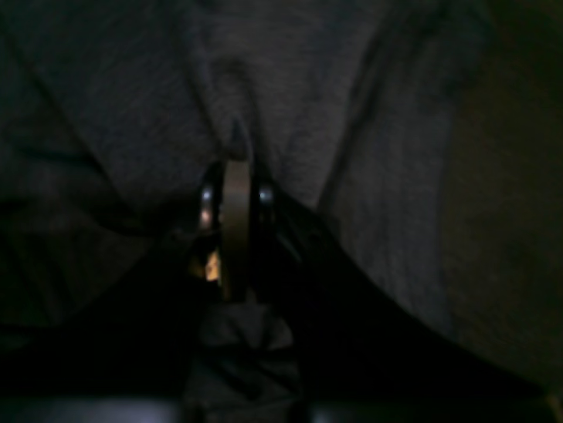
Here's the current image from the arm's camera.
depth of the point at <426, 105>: 5.6 inches
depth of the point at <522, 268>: 6.3 inches
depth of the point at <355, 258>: 5.9 inches
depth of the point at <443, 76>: 5.6 inches
